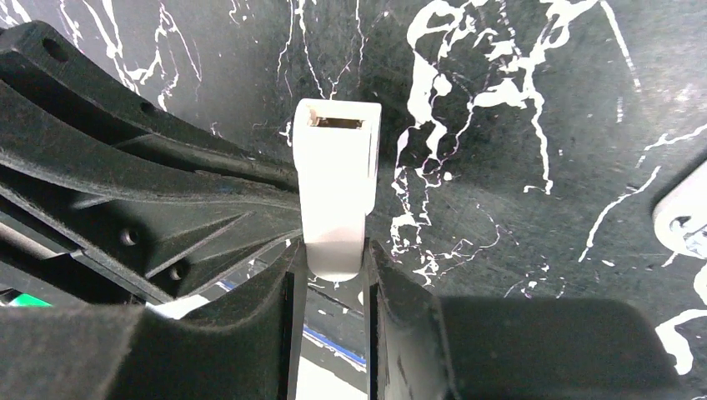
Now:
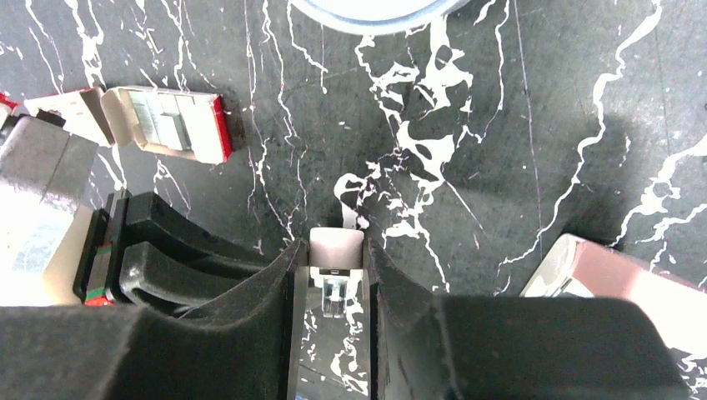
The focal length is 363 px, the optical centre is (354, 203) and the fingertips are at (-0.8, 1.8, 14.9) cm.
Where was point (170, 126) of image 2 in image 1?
out of view
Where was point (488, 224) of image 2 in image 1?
[651, 77]
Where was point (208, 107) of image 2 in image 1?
out of view
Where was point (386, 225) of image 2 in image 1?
[477, 88]
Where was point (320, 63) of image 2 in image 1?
out of view
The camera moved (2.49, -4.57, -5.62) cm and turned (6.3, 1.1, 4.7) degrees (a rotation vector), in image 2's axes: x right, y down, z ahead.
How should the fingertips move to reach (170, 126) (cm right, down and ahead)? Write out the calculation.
Match in image 1: out of view, so can't triangulate
Depth by eye ≈ 21.4 cm
Right of the camera = (x − centre x) × depth ÷ focal length = (170 − 354) × 21.4 ÷ 363 = -10.8 cm
Down from the camera = (y − centre y) × depth ÷ focal length = (126 − 203) × 21.4 ÷ 363 = -4.5 cm
From the fingertips = (right, down, depth) − fingertips = (-10.8, -4.5, 21.4) − (-0.8, 1.8, 14.9) = (-10.0, -6.3, 6.5) cm
Would closing now pinch that exact spot? no
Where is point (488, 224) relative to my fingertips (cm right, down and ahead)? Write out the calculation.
Match in image 1: (651, 77)
Lens distortion: small
Without the rotation = (651, 77) rotated by (-6.3, -1.1, -4.7) degrees = (621, 100)
Parallax in x = 621 − 488 = 133 px
Pixels from centre = 621 − 354 = 267 px
Depth = (focal length × move right − pixels from centre × move ahead) ÷ parallax = (363 × 2.49 − 267 × (-5.62)) ÷ 133 = (903.87 − (-1500.54)) ÷ 133 = 2404.41 ÷ 133 = 18.1 cm
Right of the camera = (x − centre x) × depth ÷ focal length = (488 − 354) × 18.1 ÷ 363 = 6.7 cm
Down from the camera = (y − centre y) × depth ÷ focal length = (224 − 203) × 18.1 ÷ 363 = 1.0 cm
From the fingertips = (right, down, depth) − fingertips = (6.7, 1.0, 18.1) − (-0.8, 1.8, 14.9) = (7.5, -0.8, 3.2) cm
Would closing now pinch that exact spot? no
